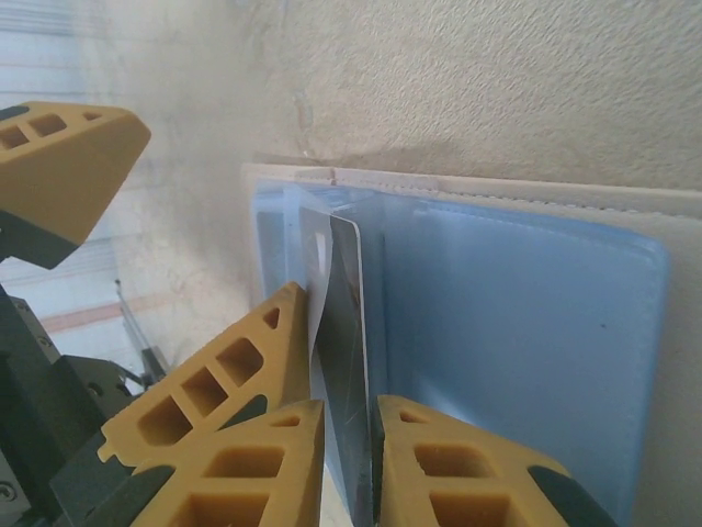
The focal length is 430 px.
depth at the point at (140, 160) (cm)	34.9
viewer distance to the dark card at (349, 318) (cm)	11.2
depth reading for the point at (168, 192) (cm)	29.9
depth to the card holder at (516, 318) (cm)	8.2
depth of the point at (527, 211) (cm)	7.6
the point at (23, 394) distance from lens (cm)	12.9
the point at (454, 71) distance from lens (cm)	8.7
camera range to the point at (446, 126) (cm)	9.2
